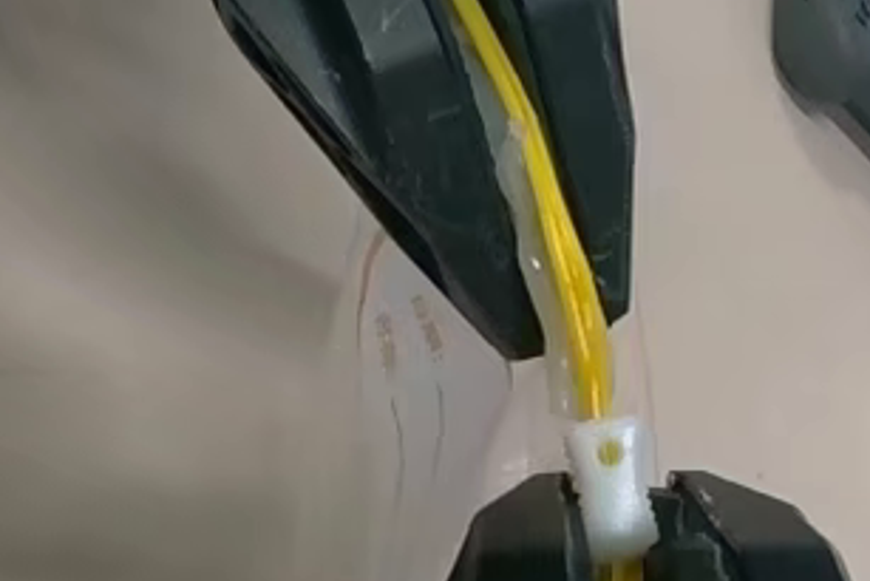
How long do you think the little white slider is? In millimeters, please.
Answer:
11 mm
camera to the little white slider distance pls
In millimeters, please.
Answer:
87 mm
